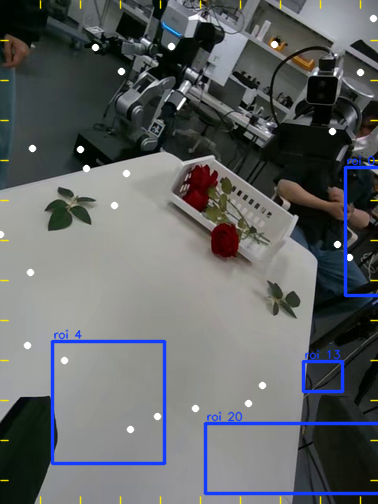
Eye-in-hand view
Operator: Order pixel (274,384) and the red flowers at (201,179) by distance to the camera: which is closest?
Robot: Pixel (274,384).
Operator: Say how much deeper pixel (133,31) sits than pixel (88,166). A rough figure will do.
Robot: 3.2 m.
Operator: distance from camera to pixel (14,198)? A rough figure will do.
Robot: 0.6 m.
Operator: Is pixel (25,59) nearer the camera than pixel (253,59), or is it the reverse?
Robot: Pixel (25,59).
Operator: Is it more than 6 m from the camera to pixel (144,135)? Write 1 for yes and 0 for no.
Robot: 0
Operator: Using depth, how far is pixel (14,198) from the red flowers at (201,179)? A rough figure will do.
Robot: 0.5 m.
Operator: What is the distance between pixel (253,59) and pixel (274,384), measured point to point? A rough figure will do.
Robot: 6.0 m.
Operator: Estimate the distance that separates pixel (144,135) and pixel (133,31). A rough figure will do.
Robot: 4.6 m.
